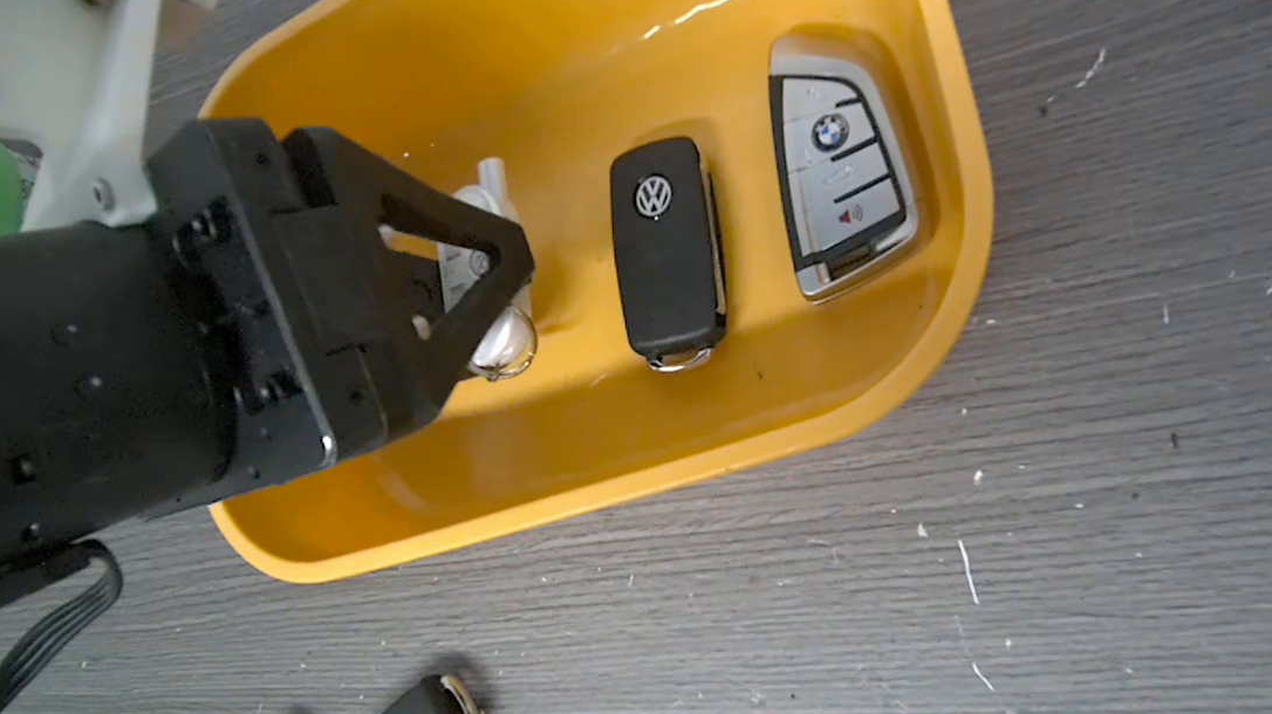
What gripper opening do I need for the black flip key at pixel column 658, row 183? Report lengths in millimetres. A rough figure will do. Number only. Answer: 34
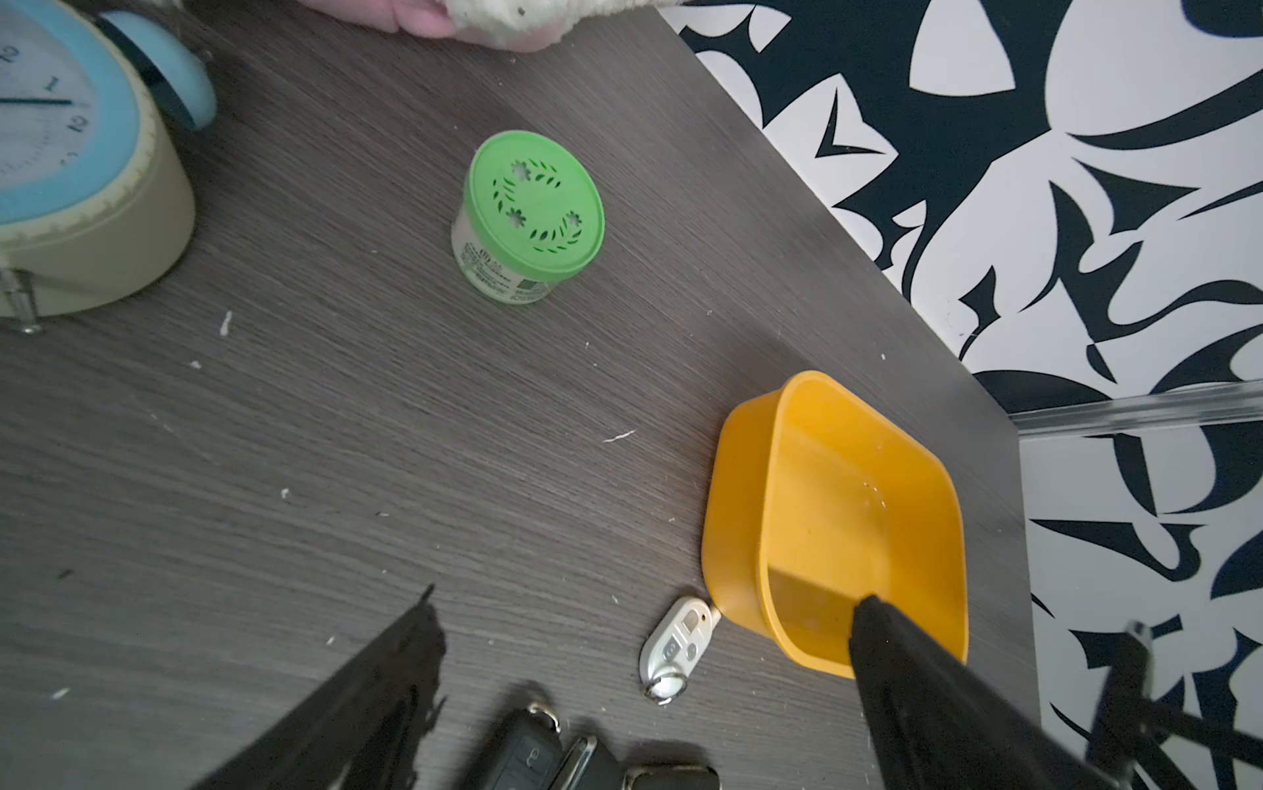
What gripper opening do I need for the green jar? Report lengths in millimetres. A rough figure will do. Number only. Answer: 68
